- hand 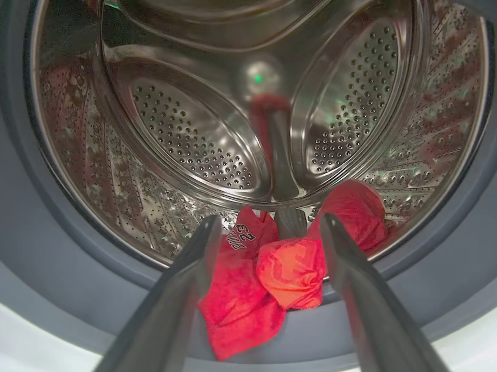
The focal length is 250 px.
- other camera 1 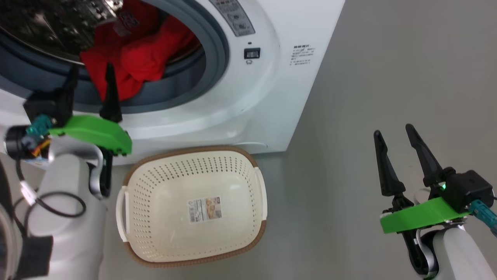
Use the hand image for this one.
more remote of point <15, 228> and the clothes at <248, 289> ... the clothes at <248, 289>
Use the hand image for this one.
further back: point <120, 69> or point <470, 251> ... point <120, 69>
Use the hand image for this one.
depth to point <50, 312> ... 6.5in
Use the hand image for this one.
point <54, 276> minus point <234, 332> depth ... -1.4in
